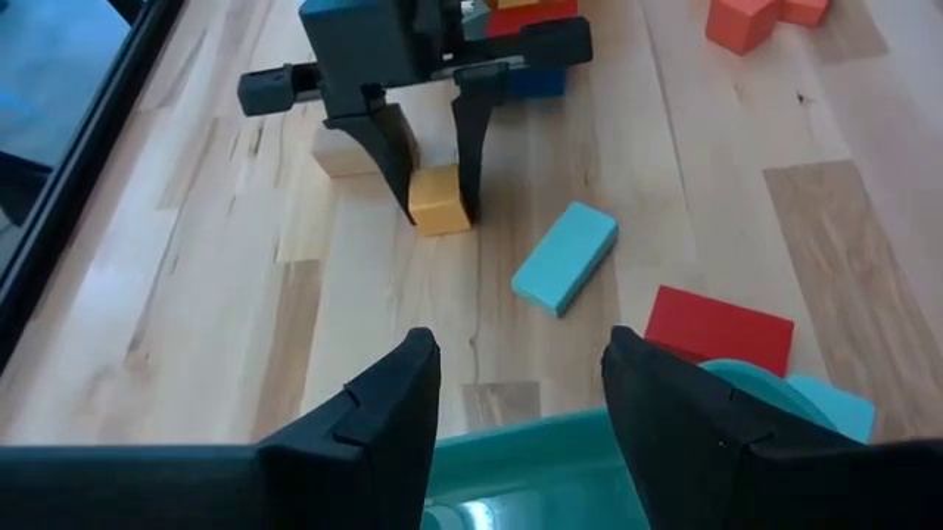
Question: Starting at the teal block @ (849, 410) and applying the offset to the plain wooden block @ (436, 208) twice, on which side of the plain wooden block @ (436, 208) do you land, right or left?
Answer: left

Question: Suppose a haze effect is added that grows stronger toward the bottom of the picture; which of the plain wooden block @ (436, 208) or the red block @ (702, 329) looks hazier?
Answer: the red block

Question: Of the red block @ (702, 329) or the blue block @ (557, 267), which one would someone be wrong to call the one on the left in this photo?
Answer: the red block

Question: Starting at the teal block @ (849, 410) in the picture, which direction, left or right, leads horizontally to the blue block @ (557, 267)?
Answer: left

